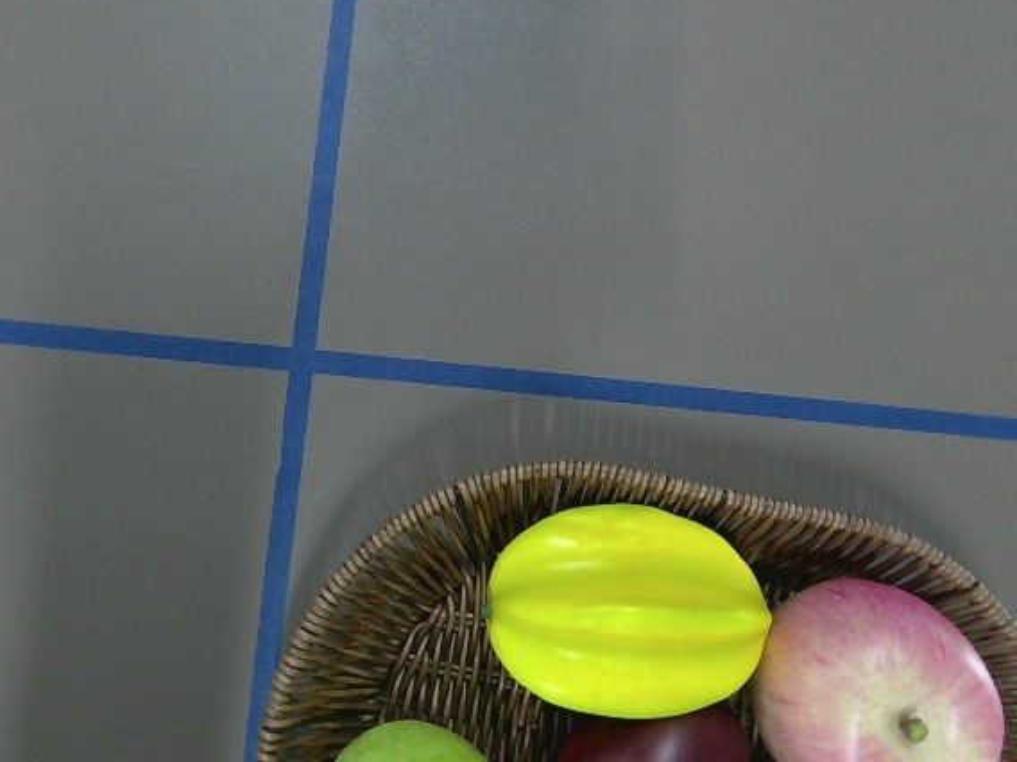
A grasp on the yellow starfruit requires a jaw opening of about 0.10m.
